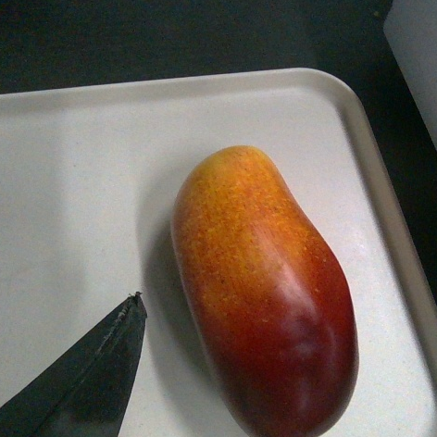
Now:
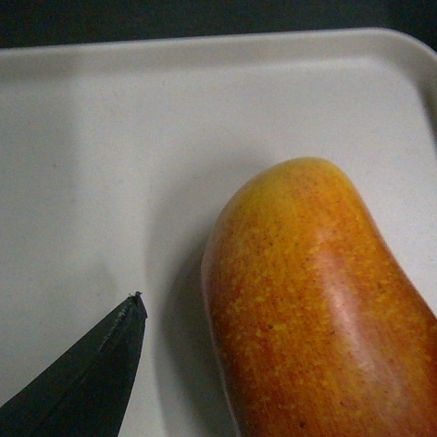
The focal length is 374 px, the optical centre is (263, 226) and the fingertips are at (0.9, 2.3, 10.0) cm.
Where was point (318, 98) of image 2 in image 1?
[261, 115]
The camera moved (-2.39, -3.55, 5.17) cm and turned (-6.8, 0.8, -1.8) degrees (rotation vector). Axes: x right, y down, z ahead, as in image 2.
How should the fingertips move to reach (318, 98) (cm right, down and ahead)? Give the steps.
In image 1: (261, 115)
Lens distortion: small
Corrected for the turn = (261, 115) rotated by (6.8, -0.8, 1.8) degrees = (260, 65)
Shift in x = 260 - 318 = -58 px
Pixels from centre = 260 - 263 = -3 px
Depth = (focal length * move right - pixels from centre * move ahead) / shift = (374 * (-2.39) - (-3) * 5.17) / (-58) = (-893.86 - (-15.51)) / (-58) = -878.35 / (-58) = 15.1 cm
Right of the camera = (x - centre x) * depth / focal length = (318 - 263) * 15.1 / 374 = 2.2 cm
Down from the camera = (y - centre y) * depth / focal length = (98 - 226) * 15.1 / 374 = -5.2 cm
Offset = (right, down, depth) - fingertips = (2.2, -5.2, 15.1) - (0.9, 2.3, 10.0) = (1.3, -7.5, 5.1) cm
Would closing now pinch that exact spot? no
